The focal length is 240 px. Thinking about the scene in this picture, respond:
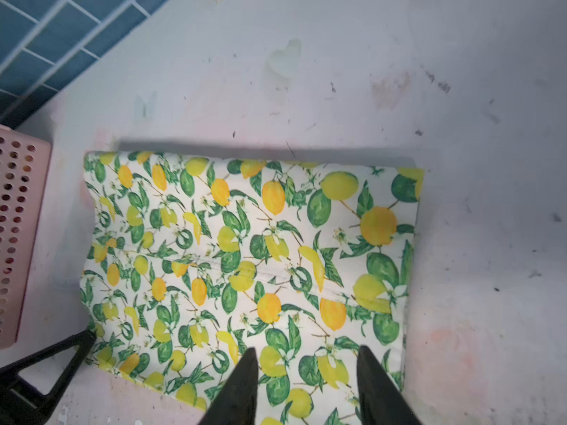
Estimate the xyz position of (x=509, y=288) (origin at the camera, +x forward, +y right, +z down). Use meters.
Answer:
(0.129, 0.134, 0.042)

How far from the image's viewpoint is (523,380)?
4.76 inches

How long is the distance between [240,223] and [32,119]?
0.499 m

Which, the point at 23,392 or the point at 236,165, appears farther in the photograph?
the point at 23,392

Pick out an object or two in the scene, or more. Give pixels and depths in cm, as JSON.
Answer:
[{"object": "skirt", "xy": [253, 258], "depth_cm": 20.4}]

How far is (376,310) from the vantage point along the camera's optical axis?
0.147 meters

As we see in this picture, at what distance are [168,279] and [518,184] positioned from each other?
0.292 meters

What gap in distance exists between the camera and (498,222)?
0.444 feet

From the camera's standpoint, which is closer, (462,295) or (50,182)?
(462,295)

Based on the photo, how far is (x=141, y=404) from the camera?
264 millimetres

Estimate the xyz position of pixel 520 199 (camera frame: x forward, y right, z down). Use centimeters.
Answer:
(13.2, 14.2, -0.8)

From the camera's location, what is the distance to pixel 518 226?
131 mm

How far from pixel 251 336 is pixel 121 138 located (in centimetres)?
29.3

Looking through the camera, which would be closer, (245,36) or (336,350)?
(336,350)

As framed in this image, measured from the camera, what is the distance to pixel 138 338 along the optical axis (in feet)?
0.883

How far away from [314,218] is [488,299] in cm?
11.6

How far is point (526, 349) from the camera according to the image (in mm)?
122

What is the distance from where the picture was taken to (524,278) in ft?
0.415
